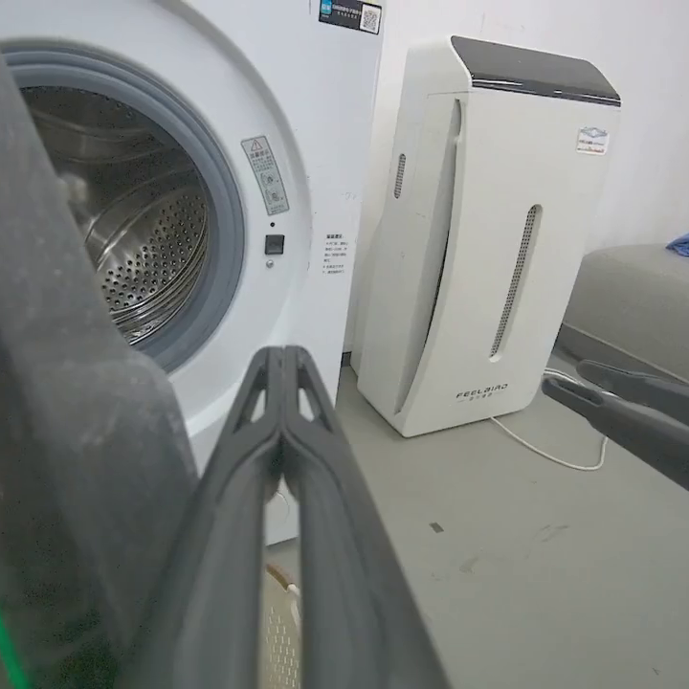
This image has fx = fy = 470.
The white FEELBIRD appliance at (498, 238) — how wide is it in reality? about 41.3 centimetres
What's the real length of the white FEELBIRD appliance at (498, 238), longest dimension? about 74.0 centimetres
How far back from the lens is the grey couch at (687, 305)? about 103.0 centimetres
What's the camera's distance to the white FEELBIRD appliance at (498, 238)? about 82.7 centimetres
